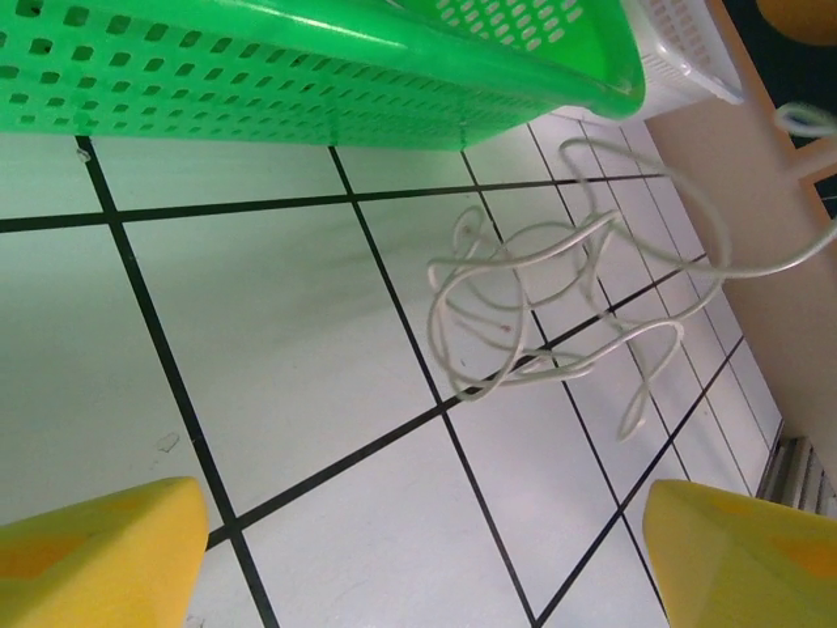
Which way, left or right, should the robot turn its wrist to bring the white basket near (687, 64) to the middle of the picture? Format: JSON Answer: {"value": "right"}
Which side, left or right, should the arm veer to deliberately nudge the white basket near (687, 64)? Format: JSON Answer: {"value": "right"}
